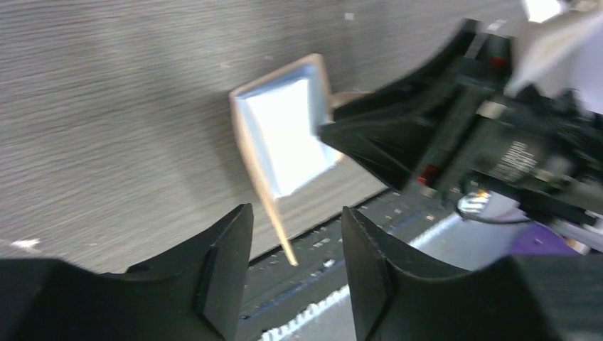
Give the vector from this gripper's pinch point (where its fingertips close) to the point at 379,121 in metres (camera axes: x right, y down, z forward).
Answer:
(0.054, -0.051, 0.052)

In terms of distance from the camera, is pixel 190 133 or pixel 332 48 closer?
pixel 190 133

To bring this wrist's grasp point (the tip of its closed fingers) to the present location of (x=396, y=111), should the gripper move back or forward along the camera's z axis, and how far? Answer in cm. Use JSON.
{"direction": "forward", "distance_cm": 4.7}

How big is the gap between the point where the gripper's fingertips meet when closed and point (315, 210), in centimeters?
16.6

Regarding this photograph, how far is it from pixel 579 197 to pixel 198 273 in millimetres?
216

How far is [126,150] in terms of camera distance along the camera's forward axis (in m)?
0.196

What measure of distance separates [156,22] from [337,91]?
0.494 feet

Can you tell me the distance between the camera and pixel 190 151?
8.64 inches

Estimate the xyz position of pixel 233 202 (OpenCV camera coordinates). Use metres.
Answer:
(-0.056, 0.026, 0.255)

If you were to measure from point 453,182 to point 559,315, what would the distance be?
183mm

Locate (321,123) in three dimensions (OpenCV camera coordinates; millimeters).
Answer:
(18, -41, 267)

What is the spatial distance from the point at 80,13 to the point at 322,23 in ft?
0.520

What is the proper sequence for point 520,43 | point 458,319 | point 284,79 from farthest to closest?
point 284,79, point 520,43, point 458,319

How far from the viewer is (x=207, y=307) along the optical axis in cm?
7.5

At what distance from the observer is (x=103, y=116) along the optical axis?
0.183 meters

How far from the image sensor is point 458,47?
0.621 ft

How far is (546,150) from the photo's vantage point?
0.172 m

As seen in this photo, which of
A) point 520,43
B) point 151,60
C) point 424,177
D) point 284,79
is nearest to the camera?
point 520,43

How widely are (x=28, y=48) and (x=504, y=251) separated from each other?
0.837 metres

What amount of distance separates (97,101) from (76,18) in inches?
1.72

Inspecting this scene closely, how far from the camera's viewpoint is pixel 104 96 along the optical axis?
17.9 cm

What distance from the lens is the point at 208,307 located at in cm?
7.7

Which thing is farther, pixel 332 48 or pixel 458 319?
pixel 332 48

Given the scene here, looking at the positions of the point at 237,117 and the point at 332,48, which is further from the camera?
the point at 332,48

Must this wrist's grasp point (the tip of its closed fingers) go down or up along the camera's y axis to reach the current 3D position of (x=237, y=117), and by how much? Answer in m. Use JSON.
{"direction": "up", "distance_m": 0.058}

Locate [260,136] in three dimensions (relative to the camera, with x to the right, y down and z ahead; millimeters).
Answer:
(-32, -27, 239)

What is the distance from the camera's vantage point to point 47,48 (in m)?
0.158
